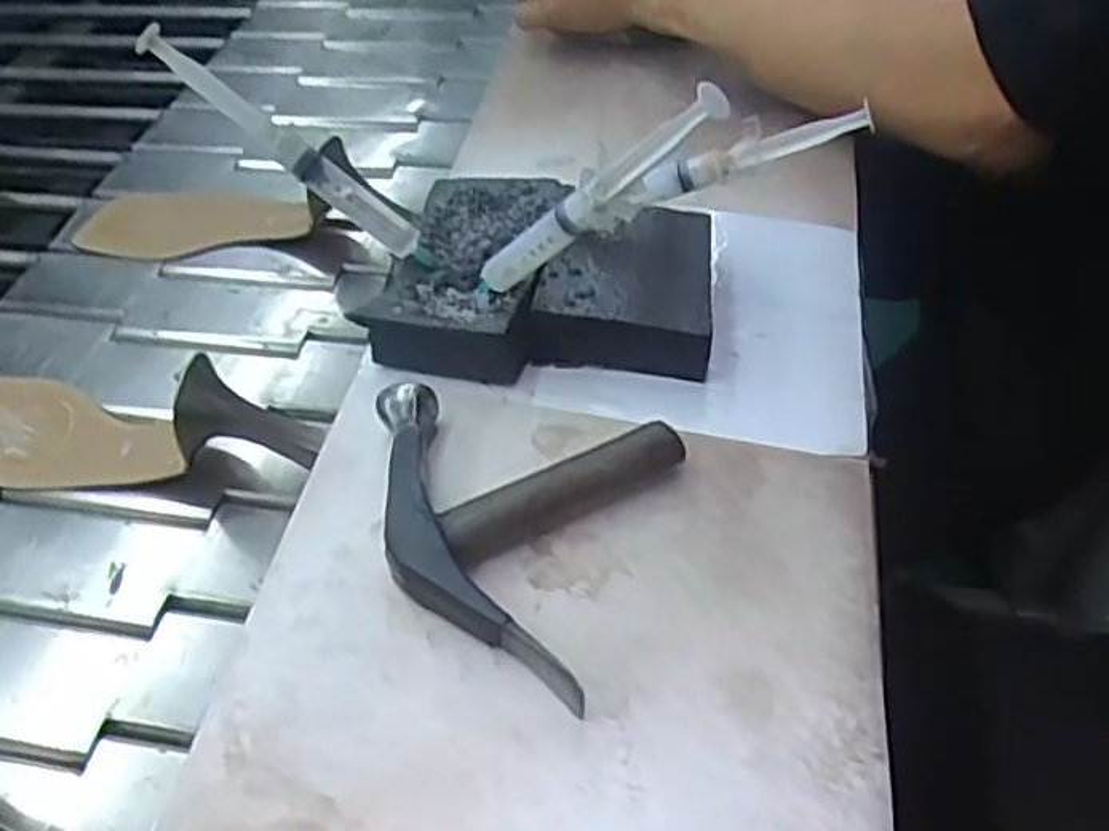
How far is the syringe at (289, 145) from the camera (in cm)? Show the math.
Edge pixels: (140, 34), (418, 242)
Real size ≈ 17.0 cm
Apparent size = sqrt((418 - 140)^2 + (242 - 34)^2) = 347 px
Focal length ≈ 950 px
Depth = focal length * real size / apparent size = 950 * 17.0 / 347 = 46.5 cm
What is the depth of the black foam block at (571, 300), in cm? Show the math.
Edge pixels: (348, 312), (712, 309)
Real size ≈ 18.9 cm
Apparent size = sqrt((712 - 348)^2 + (312 - 309)^2) = 364 px
Depth = focal length * real size / apparent size = 950 * 18.9 / 364 = 49.3 cm
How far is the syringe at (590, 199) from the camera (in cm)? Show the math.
Edge pixels: (484, 288), (723, 91)
Real size ≈ 13.5 cm
Apparent size = sqrt((723 - 484)^2 + (288 - 91)^2) = 310 px
Depth = focal length * real size / apparent size = 950 * 13.5 / 310 = 41.4 cm
